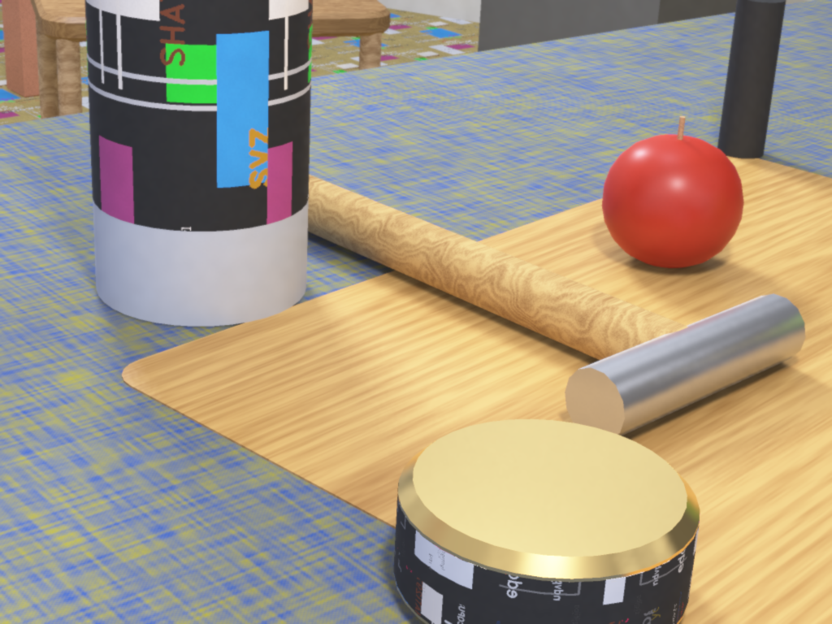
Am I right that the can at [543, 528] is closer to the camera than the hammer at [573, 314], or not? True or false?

True

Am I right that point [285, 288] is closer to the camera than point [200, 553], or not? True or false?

False

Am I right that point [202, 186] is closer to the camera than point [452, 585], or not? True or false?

False

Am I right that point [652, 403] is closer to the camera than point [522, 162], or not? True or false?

True

